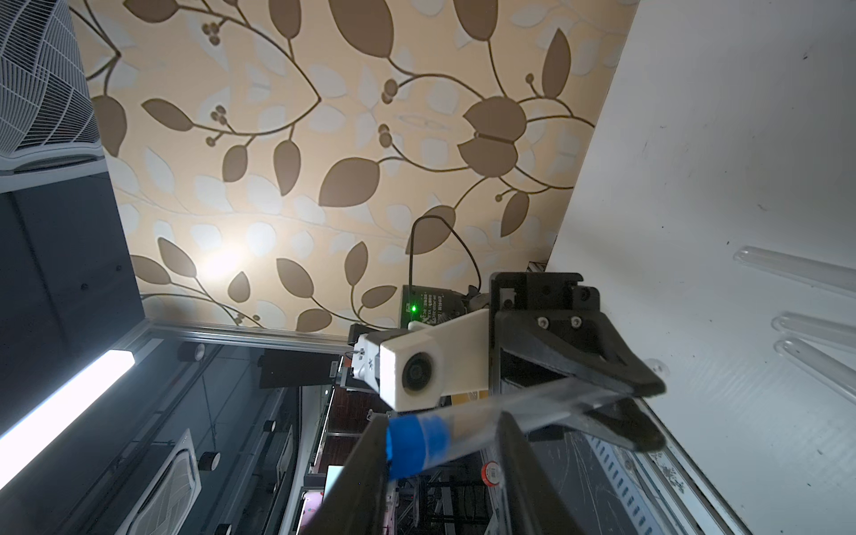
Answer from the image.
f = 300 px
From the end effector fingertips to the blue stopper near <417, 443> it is 0.7 centimetres.
